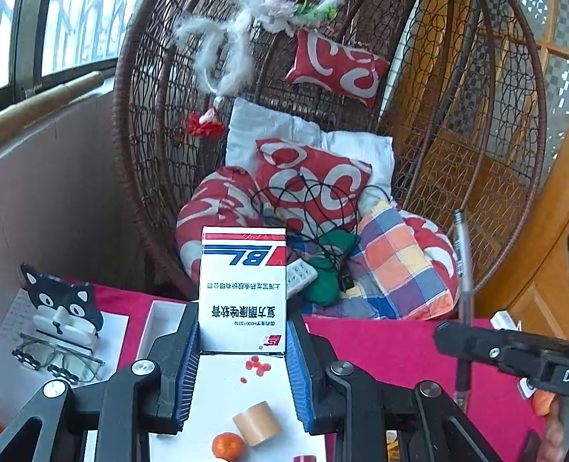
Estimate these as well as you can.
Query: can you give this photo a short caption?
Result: robot gripper holding a medicine box over a table
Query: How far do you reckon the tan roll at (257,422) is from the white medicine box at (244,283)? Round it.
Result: roughly 12 inches
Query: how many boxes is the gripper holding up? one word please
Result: one
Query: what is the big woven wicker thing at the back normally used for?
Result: it's a chair for sitting and relaxing in.
